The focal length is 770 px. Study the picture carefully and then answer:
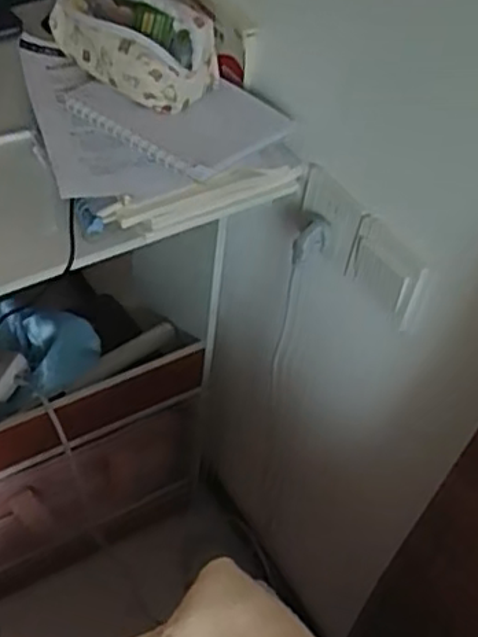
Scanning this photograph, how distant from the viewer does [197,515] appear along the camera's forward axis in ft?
4.243

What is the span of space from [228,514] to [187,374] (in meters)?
0.351

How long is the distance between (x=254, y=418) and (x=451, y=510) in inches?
19.89

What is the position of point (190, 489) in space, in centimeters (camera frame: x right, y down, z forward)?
(-8.4, 29.2, 129.1)

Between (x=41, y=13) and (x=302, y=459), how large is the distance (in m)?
0.727

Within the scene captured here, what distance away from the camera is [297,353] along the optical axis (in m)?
1.046

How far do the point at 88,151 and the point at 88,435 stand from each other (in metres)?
0.411

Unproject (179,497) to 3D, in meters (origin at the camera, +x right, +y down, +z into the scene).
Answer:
(-0.102, 0.306, 1.287)

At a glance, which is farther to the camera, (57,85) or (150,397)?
(150,397)

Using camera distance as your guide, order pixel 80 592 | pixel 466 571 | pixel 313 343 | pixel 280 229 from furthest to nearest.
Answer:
pixel 80 592
pixel 313 343
pixel 280 229
pixel 466 571

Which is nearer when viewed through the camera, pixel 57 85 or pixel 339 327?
pixel 57 85

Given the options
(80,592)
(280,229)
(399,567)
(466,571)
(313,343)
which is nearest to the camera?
(466,571)

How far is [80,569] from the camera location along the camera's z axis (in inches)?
48.10

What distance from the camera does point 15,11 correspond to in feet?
3.312

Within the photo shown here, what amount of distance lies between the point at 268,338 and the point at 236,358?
0.090m

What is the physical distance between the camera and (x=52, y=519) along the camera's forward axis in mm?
1117

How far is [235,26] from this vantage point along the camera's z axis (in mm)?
825

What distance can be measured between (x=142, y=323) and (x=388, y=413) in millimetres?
381

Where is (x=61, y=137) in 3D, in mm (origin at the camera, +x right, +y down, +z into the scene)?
(-183, -185, 783)

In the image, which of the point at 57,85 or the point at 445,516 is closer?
the point at 445,516

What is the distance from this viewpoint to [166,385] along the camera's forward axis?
1.060 meters

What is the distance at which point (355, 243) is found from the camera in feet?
2.592

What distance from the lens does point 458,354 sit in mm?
924
